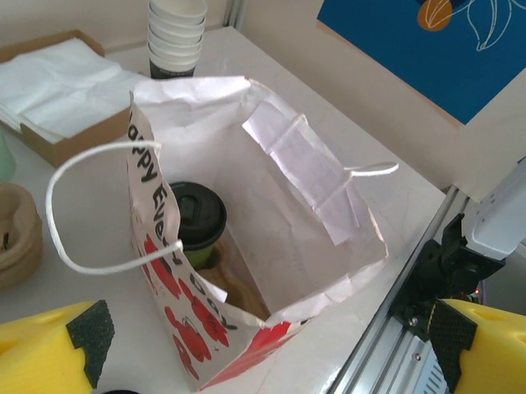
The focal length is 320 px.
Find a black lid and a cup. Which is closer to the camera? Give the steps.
Black lid: at (201, 208), depth ≈ 35.2 cm
Cup: at (176, 11), depth ≈ 47.3 cm
Compare the depths: 35.2 < 47.3
Closer: black lid
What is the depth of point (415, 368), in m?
0.46
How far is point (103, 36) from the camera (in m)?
0.66
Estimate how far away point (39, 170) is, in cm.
46.4
